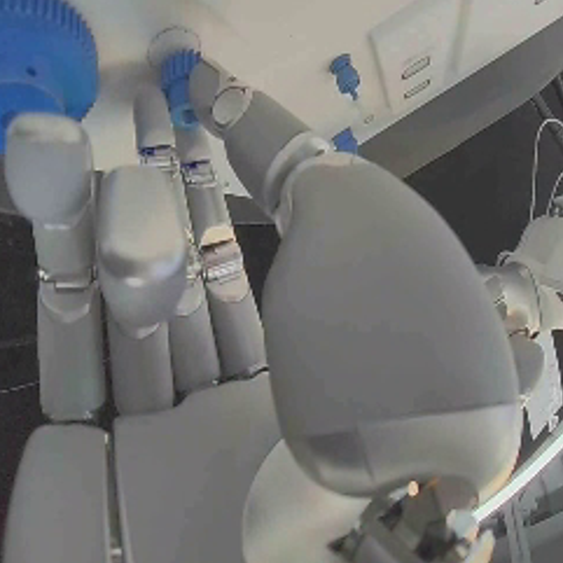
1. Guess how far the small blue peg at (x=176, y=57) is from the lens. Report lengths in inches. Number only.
4
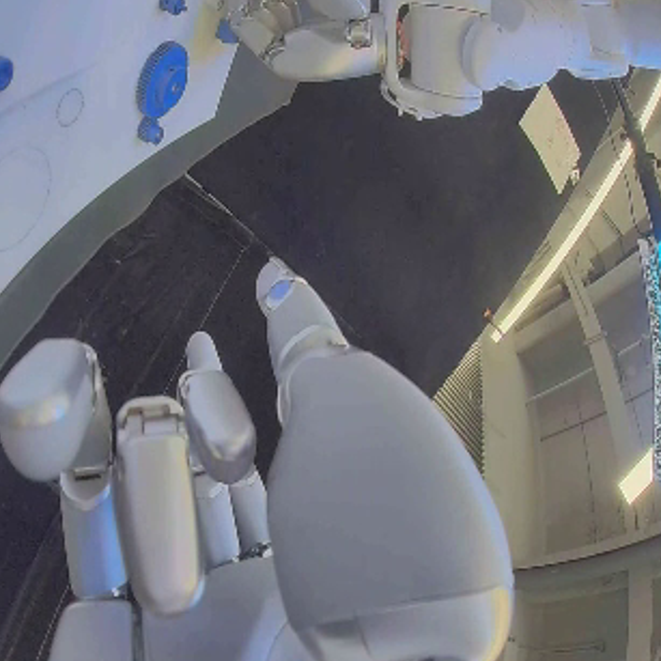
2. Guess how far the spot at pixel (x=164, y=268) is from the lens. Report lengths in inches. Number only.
28
